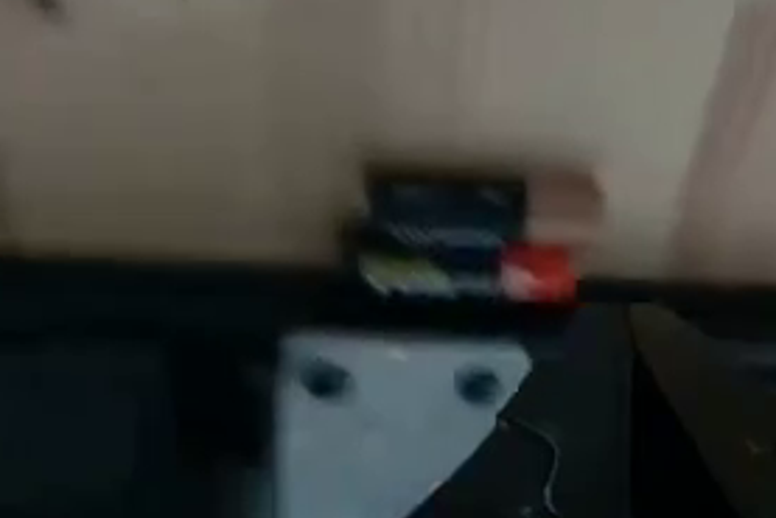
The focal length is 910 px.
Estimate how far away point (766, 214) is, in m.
0.20
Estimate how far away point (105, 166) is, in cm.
17.7
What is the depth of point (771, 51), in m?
0.18
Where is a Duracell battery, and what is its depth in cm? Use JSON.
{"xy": [435, 208], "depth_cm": 18.0}
